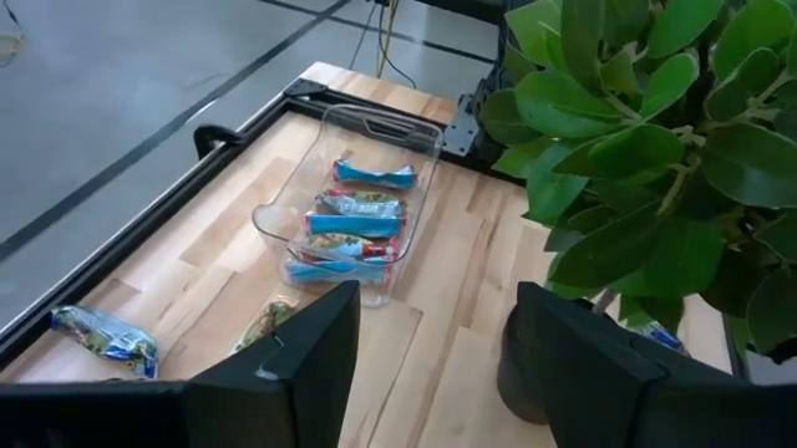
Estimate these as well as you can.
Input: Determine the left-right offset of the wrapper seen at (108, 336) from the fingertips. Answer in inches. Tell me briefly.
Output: About 12.2 inches left, I think.
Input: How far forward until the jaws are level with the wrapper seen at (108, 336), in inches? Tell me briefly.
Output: 9.7 inches along the approach axis.
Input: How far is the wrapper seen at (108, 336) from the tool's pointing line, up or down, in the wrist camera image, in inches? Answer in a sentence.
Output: I'd say 7.4 inches down.
